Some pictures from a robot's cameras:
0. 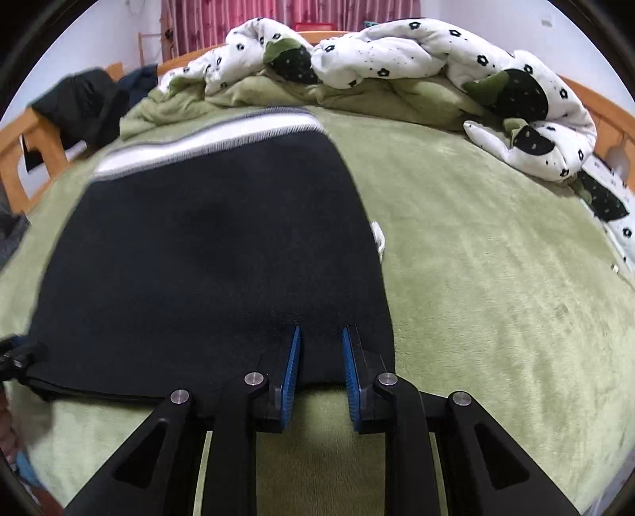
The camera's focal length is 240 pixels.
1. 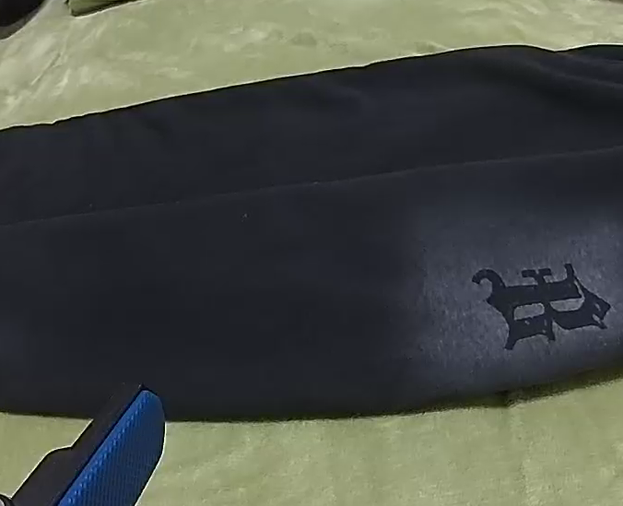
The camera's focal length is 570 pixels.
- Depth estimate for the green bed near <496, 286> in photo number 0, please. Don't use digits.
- Seven inches.
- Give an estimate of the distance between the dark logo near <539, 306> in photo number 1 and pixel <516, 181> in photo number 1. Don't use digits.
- Four inches.
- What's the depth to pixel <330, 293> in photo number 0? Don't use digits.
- Five inches.
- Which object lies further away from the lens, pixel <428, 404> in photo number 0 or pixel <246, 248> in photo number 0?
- Pixel <246, 248> in photo number 0.
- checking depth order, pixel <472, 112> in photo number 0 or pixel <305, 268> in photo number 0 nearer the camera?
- Pixel <305, 268> in photo number 0.
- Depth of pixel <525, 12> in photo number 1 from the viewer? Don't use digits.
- Twenty-three inches.
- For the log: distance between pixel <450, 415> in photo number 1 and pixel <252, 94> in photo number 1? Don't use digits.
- Fourteen inches.
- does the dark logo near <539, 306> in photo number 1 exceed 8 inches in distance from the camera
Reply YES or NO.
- YES.
